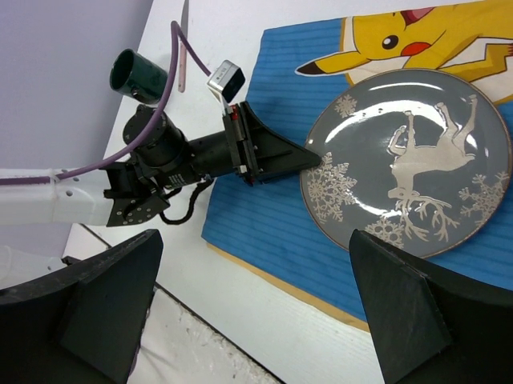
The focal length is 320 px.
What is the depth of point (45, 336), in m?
0.069
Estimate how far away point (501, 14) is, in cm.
31.8
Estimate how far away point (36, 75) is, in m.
0.676
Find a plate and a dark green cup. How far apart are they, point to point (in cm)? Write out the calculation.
Plate: pixel (412, 143), depth ~ 34.0 cm
Dark green cup: pixel (138, 78), depth ~ 61.3 cm
Difference across the image ~ 43.2 cm
Depth difference = 61.3 - 34.0 = 27.3 cm
Distance = sqrt(difference across the image**2 + depth difference**2) = sqrt(43.2**2 + 27.3**2) = 51.1 cm
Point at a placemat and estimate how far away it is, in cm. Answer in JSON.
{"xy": [260, 224], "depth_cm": 44.5}
